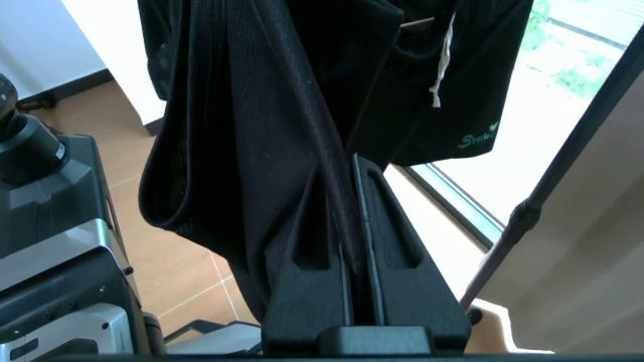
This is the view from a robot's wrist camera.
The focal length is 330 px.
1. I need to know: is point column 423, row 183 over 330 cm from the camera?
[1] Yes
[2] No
[2]
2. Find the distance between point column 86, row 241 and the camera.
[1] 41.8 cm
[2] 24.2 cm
[1]
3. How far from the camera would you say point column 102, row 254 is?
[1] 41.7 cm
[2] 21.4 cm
[1]
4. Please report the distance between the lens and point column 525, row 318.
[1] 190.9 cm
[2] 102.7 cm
[2]
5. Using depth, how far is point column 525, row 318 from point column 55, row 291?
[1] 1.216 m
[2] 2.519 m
[1]
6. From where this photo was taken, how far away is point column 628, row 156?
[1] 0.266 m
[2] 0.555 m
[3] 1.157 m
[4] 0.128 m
[2]
